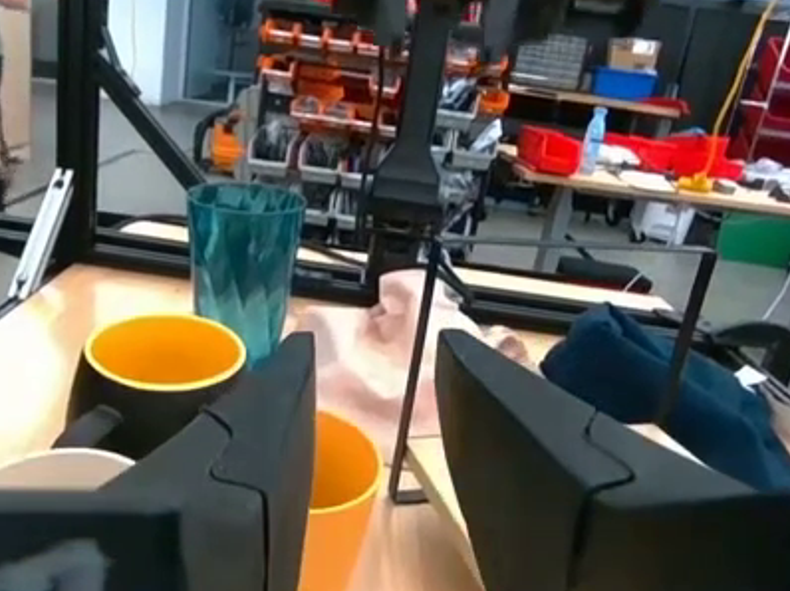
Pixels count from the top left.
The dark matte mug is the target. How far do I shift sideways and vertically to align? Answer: The offset is 4.0 in left and 5.5 in down.
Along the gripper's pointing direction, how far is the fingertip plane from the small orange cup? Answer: The small orange cup: 6.2 in.
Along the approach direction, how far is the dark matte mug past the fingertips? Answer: 9.3 in along the approach axis.
